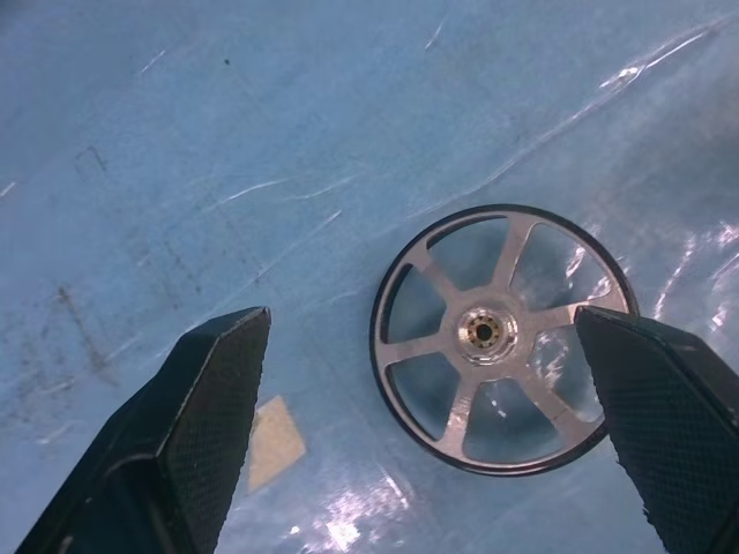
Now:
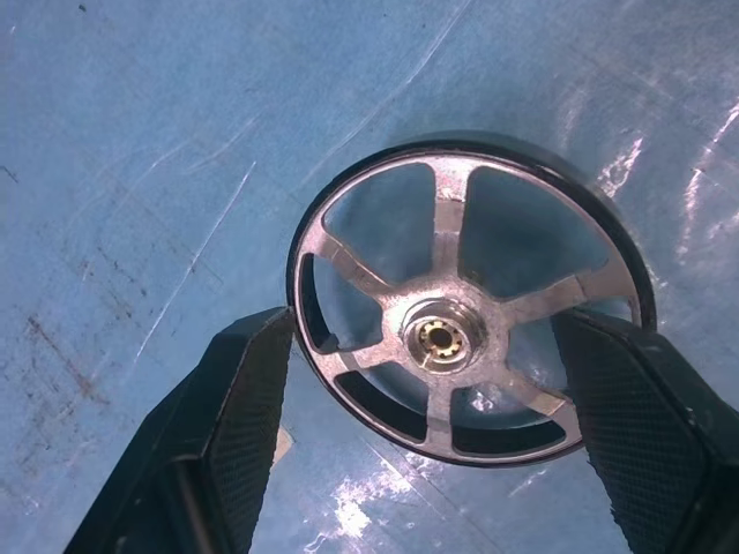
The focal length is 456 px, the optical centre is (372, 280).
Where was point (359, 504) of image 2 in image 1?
[354, 519]
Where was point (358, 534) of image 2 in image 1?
[344, 550]
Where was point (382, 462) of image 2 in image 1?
[387, 480]
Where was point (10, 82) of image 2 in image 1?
[135, 92]
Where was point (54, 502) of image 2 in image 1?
[1, 484]
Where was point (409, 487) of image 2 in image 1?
[406, 506]
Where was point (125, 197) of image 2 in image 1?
[211, 208]
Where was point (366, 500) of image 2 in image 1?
[362, 515]
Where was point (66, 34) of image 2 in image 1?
[204, 73]
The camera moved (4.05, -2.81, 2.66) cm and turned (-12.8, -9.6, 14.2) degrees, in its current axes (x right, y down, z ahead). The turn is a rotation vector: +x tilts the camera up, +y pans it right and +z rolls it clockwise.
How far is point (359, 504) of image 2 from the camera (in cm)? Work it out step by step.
In image 1: (354, 519)
Lens distortion: small
With the camera's turn undone = (354, 519) rotated by (12.8, 9.6, -14.2) degrees = (472, 393)
Shift in x = 472 − 359 = 113 px
Pixels from centre = 472 − 372 = 100 px
Depth = (focal length × move right − pixels from centre × move ahead) ÷ shift = (456 × 4.05 − 100 × 2.66) ÷ 113 = (1846.8 − 266) ÷ 113 = 1580.8 ÷ 113 = 14.0 cm
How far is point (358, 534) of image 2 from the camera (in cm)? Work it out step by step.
In image 1: (344, 550)
Lens distortion: small
With the camera's turn undone = (344, 550) rotated by (12.8, 9.6, -14.2) degrees = (469, 420)
Shift in y = 420 − 534 = -114 px
Pixels from centre = 420 − 280 = 140 px
Depth = (focal length × move down − pixels from centre × move ahead) ÷ shift = (456 × (-2.81) − 140 × 2.66) ÷ (-114) = (-1281.36 − 372.4) ÷ (-114) = -1653.76 ÷ (-114) = 14.5 cm
